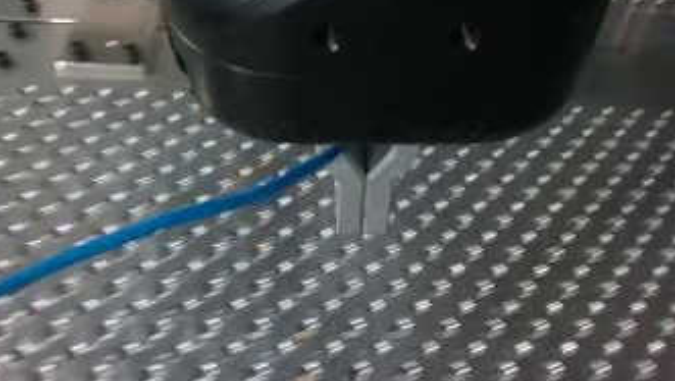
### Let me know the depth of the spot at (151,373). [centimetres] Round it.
about 24 centimetres

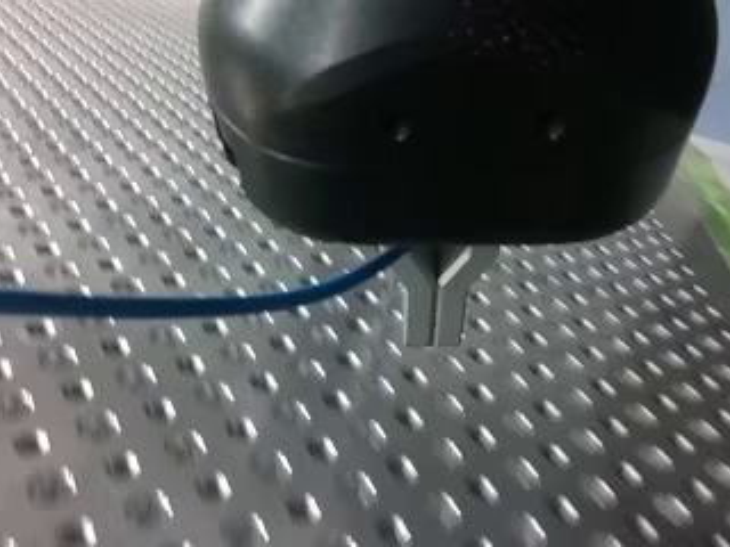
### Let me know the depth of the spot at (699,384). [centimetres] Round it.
about 23 centimetres

